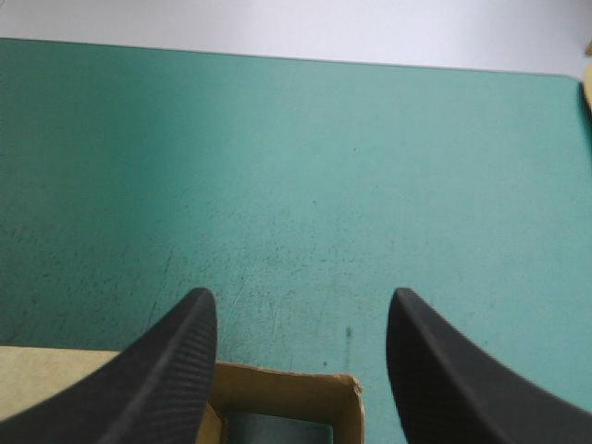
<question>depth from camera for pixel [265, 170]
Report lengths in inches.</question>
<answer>21.0 inches, roughly.</answer>
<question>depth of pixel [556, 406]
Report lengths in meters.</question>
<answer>It's roughly 0.069 meters from the lens.</answer>
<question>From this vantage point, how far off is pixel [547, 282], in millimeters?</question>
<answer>Close to 481 millimeters.</answer>
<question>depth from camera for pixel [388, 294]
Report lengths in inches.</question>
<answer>18.5 inches or so.</answer>
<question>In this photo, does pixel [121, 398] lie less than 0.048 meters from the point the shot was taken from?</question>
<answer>No</answer>
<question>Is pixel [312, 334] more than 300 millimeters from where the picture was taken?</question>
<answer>Yes</answer>
